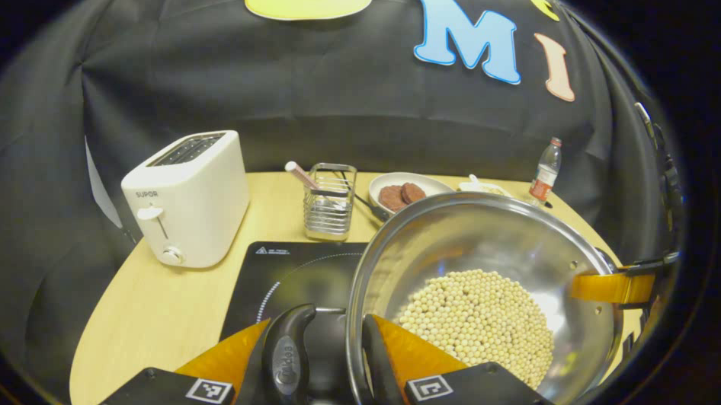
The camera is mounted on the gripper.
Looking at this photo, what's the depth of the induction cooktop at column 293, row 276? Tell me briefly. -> Roughly 10.5 inches.
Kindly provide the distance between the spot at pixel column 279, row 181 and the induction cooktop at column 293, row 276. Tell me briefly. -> It's about 14.5 inches.
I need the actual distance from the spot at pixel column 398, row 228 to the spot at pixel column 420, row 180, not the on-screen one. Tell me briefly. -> ~18.2 inches
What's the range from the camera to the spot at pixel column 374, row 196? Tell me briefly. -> Somewhere near 21.3 inches.
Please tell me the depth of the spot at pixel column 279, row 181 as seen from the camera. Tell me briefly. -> Roughly 22.7 inches.
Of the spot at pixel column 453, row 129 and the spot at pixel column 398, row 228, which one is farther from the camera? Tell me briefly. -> Probably the spot at pixel column 453, row 129.
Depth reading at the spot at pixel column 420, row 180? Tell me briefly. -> Somewhere near 24.2 inches.
